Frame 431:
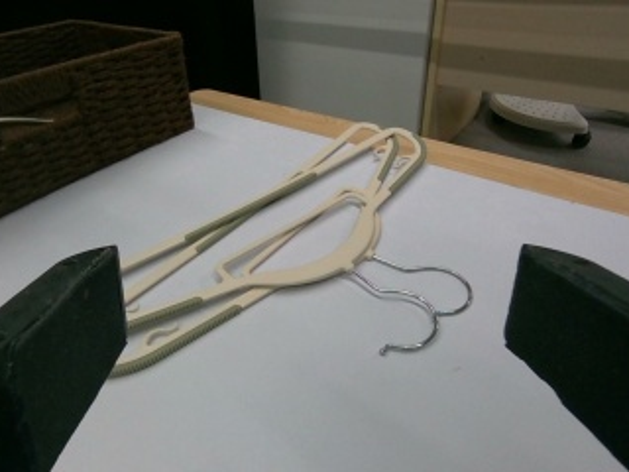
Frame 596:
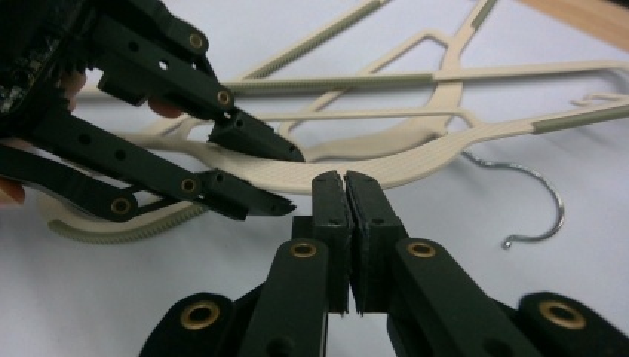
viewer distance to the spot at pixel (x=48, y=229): 175 millimetres.
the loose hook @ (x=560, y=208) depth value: 173 millimetres.
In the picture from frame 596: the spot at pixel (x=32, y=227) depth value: 177 millimetres.
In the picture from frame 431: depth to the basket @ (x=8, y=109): 374 millimetres.
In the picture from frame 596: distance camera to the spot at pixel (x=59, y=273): 163 millimetres.
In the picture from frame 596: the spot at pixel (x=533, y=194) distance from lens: 179 millimetres.
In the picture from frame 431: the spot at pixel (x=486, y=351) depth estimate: 269 millimetres.
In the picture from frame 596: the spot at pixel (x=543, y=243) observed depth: 164 millimetres.
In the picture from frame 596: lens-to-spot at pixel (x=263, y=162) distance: 130 millimetres.
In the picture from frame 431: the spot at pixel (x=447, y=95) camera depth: 1613 millimetres.
